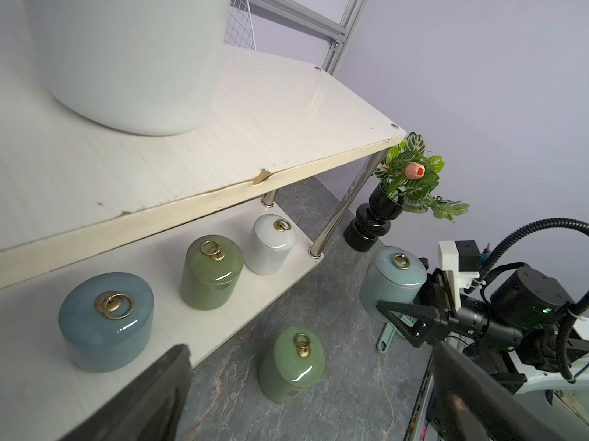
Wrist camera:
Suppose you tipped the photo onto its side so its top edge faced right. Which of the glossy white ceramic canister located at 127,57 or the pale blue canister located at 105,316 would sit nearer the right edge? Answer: The glossy white ceramic canister.
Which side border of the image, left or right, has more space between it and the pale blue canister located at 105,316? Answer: Right.
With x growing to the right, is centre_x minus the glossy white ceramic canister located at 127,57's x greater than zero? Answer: Yes.
